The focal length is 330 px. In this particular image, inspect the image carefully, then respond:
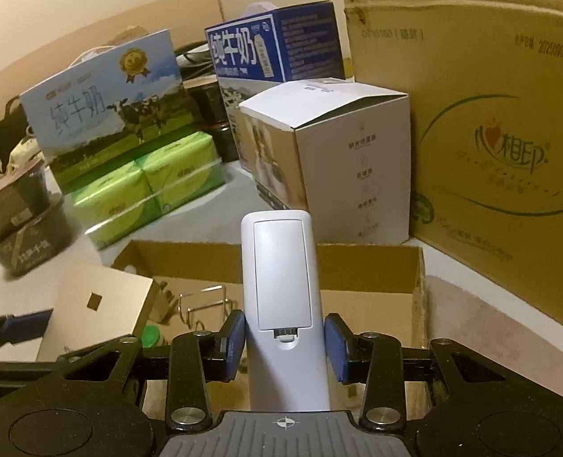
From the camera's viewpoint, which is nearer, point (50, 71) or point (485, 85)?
point (485, 85)

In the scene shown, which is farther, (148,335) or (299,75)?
(299,75)

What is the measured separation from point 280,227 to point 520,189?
22.2cm

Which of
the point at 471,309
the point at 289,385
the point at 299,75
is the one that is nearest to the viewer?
the point at 289,385

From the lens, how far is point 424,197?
34.5 centimetres

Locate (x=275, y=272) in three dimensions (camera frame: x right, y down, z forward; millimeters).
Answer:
(-3, 19, 144)

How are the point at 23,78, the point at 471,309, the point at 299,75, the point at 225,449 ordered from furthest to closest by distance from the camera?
1. the point at 23,78
2. the point at 299,75
3. the point at 471,309
4. the point at 225,449

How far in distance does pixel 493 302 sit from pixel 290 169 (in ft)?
0.796

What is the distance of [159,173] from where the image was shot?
0.509 m

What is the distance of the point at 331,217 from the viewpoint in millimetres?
307

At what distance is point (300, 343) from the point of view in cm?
13.2

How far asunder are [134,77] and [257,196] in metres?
0.291

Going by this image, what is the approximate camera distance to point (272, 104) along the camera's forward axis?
0.306 m

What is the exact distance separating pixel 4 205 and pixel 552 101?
0.734 m

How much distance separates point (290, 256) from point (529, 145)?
0.710 ft

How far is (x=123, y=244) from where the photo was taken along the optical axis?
1.634ft

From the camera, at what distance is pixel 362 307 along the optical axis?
1.040 feet

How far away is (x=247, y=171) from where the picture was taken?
60.6 centimetres

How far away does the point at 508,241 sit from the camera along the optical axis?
265mm

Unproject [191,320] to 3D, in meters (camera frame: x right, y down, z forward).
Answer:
(-0.099, 0.100, 0.345)

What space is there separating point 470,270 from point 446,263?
3.0cm

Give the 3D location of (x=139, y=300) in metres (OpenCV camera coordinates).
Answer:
(-0.083, 0.041, 0.180)

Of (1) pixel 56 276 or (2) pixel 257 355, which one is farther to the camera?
(1) pixel 56 276
